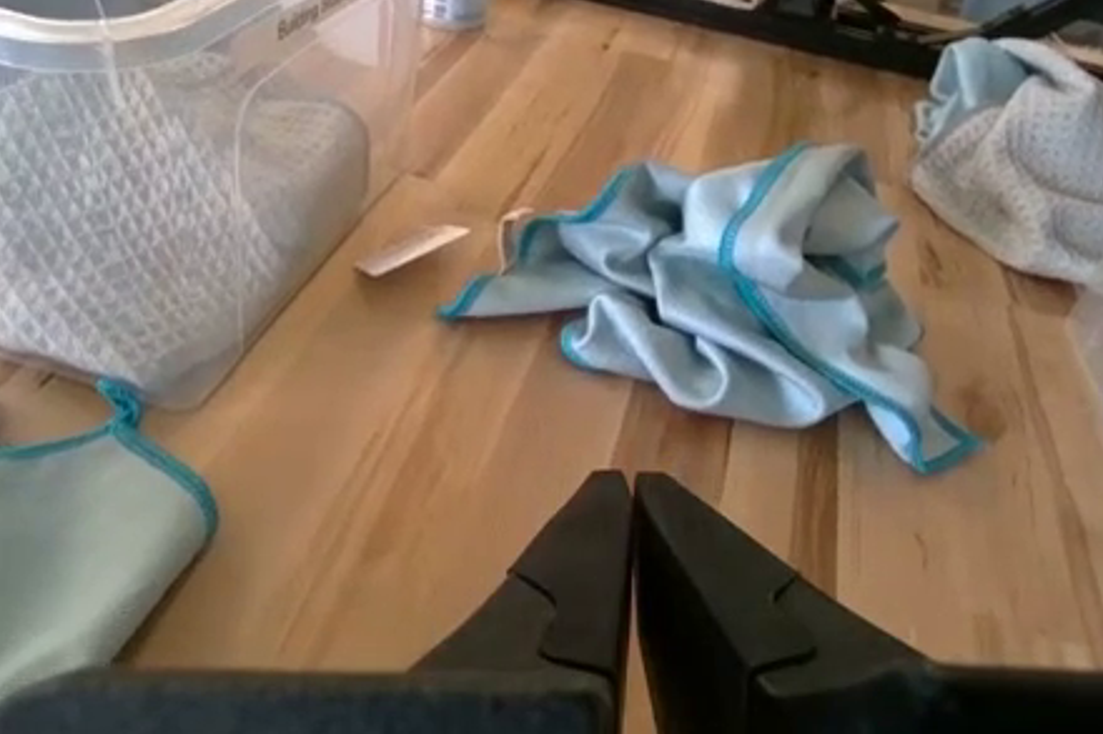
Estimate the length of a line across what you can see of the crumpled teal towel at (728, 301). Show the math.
True size ≈ 11.4 cm
Edge pixels: (698, 412), (767, 158)
Size in the image = √((767 − 698)² + (412 − 158)²) = 263 px
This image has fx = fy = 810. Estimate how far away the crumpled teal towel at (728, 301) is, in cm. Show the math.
Distance from the camera = focal length × true size ÷ size in the image = 810 × 11.4 ÷ 263 = 35.1 cm
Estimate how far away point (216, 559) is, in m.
0.259
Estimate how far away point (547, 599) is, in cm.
6.8
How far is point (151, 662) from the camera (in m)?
0.232
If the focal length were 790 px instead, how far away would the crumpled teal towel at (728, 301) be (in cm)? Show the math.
Distance from the camera = focal length × true size ÷ size in the image = 790 × 11.4 ÷ 263 = 34.2 cm
